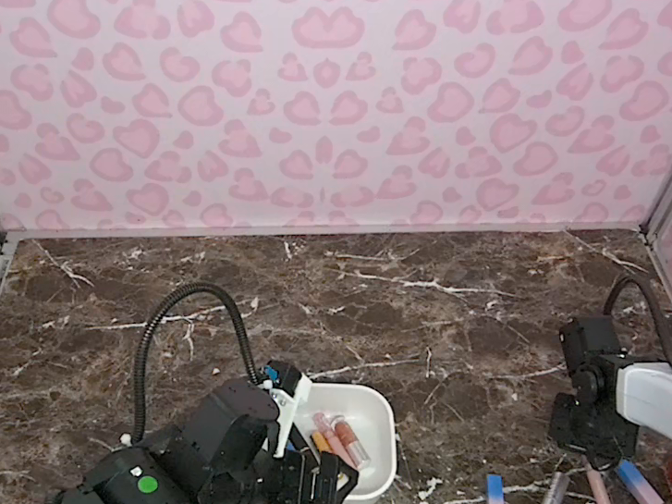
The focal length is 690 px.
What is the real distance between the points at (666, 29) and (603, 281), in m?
0.402
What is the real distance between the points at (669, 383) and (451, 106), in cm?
59.2
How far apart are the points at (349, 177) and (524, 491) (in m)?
0.574
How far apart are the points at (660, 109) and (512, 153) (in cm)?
23.0
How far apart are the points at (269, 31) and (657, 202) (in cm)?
74.8
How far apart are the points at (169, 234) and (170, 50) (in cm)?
35.2
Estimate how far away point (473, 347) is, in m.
1.079
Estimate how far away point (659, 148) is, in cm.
115.1
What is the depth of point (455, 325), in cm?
111.3
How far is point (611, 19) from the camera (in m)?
0.984
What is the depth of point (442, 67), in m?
1.041
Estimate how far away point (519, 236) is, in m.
1.233
